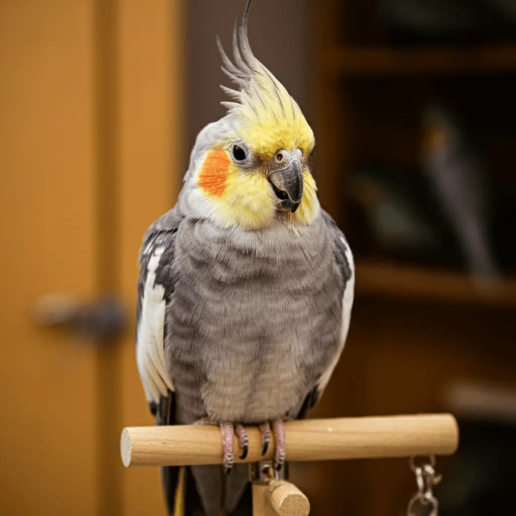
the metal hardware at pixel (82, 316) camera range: 47.6 in
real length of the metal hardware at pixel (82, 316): 4.3 in
